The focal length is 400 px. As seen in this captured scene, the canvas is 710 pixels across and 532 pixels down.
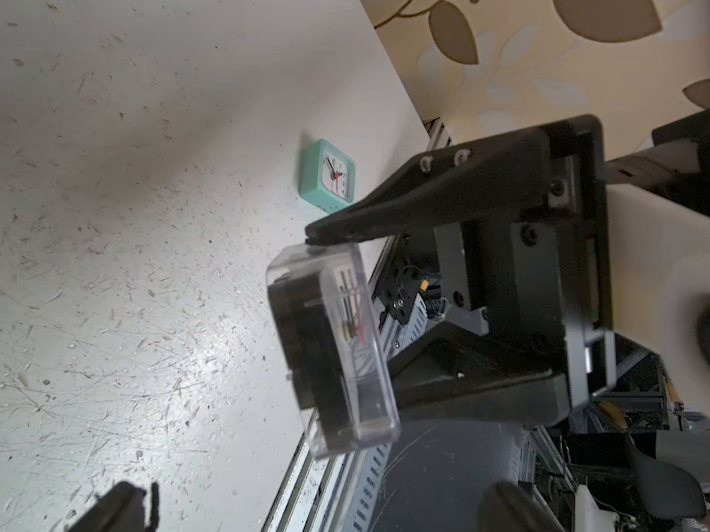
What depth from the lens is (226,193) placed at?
354 millimetres

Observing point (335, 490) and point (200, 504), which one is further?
point (335, 490)

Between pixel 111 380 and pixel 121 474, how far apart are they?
0.191 ft

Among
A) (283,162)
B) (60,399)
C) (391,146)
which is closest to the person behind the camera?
(60,399)

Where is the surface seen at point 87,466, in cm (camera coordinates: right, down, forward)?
(-16.9, 11.8, 23.4)

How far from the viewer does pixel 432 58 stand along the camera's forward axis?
28.05 inches

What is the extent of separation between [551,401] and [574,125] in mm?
87

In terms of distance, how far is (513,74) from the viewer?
2.270ft

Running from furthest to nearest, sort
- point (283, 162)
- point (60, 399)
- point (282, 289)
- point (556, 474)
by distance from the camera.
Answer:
point (556, 474)
point (283, 162)
point (60, 399)
point (282, 289)

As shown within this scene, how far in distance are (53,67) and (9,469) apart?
242 mm

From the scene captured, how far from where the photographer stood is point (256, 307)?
1.179 ft

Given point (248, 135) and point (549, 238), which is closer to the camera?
point (549, 238)

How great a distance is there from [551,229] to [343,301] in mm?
76

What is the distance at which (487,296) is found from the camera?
0.588 ft

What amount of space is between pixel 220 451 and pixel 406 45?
0.668m

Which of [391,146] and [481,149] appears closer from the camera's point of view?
[481,149]

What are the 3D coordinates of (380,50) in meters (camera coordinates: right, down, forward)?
(0.036, -0.310, 0.629)

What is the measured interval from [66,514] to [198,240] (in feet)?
0.637

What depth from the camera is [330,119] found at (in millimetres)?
496

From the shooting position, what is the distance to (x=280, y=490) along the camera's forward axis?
0.345 metres

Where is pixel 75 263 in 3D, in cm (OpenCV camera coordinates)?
(-18.6, -0.2, 24.9)

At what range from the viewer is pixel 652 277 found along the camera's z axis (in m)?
0.131

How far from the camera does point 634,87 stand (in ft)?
2.141
